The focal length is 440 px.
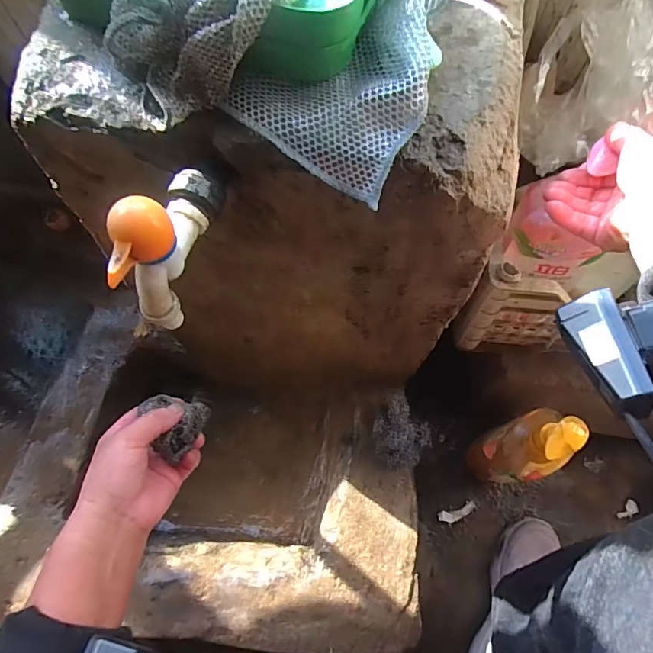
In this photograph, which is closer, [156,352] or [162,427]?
[162,427]

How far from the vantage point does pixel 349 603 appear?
52.4cm

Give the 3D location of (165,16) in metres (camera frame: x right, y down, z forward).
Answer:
(-0.086, -0.167, 0.240)

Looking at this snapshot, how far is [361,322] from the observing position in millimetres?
450

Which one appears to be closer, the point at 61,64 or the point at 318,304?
the point at 61,64

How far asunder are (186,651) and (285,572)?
237 millimetres

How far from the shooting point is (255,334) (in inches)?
20.12

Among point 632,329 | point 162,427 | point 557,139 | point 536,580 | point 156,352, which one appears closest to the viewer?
point 632,329

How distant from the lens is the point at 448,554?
674 mm

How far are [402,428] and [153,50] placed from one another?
455 millimetres

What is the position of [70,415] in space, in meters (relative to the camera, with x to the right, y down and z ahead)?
(-0.365, 0.127, 0.622)

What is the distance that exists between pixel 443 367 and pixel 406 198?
1.636ft

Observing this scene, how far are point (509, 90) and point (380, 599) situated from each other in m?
0.54

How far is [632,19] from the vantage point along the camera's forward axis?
1.539 feet

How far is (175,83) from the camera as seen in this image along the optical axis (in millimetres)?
257

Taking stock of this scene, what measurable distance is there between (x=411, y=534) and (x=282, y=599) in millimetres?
177

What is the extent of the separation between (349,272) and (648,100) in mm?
427

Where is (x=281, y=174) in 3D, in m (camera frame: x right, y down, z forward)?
(-0.029, -0.096, 0.280)

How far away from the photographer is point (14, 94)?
0.28 meters

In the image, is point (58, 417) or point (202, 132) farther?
point (58, 417)

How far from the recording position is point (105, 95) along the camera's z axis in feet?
0.90

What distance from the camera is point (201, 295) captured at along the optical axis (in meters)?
0.42

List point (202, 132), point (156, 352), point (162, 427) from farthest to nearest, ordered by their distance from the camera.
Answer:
point (156, 352) > point (162, 427) > point (202, 132)
